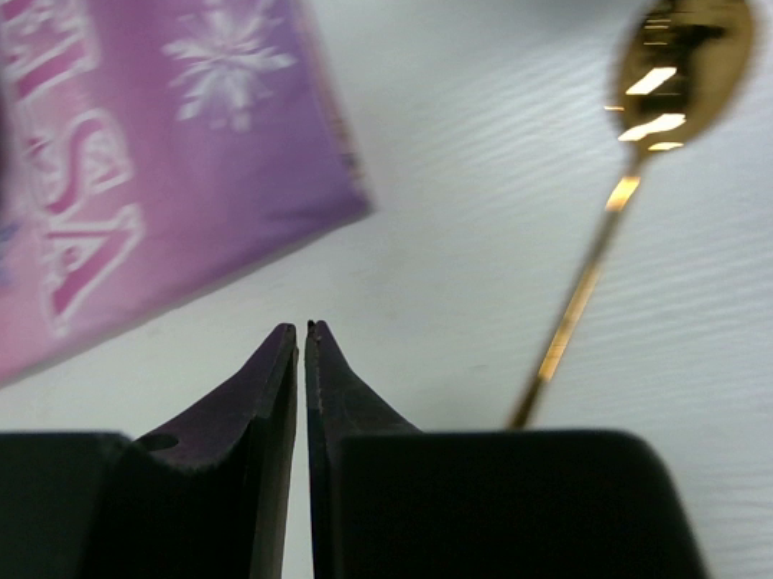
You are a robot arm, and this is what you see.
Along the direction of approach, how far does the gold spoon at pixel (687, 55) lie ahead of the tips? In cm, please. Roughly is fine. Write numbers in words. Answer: Ten centimetres.
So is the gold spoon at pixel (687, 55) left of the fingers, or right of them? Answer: Right.
